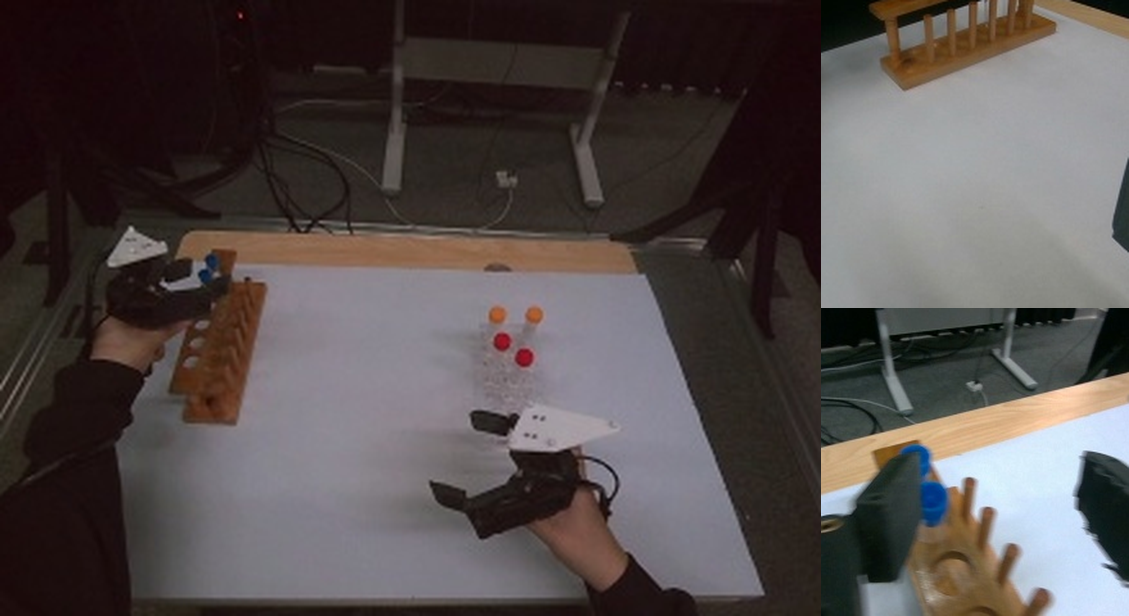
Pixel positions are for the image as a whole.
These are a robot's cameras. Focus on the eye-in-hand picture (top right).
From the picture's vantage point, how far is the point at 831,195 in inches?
10.86

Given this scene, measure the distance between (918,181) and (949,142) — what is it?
56 millimetres

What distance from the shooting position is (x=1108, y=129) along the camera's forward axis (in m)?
0.339

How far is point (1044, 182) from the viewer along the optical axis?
0.955 feet

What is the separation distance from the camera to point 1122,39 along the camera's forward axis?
472 mm

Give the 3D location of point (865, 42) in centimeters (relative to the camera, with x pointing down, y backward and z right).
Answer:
(-16.8, -48.7, -16.5)

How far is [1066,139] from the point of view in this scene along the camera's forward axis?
1.080 feet

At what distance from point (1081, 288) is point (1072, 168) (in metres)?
0.105

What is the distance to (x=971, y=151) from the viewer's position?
0.317 meters

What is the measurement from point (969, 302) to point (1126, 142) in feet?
0.671

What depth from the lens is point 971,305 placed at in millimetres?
216

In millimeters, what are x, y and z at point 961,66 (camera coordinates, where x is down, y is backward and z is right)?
(-109, -421, -18)

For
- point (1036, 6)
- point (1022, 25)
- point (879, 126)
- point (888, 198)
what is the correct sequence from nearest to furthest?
point (888, 198)
point (879, 126)
point (1022, 25)
point (1036, 6)

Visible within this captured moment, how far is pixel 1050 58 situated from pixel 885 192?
10.92 inches

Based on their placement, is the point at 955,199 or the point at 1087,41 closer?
the point at 955,199

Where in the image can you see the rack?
[963,27]

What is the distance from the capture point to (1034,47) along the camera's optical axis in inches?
18.18

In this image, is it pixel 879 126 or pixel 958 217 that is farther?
pixel 879 126
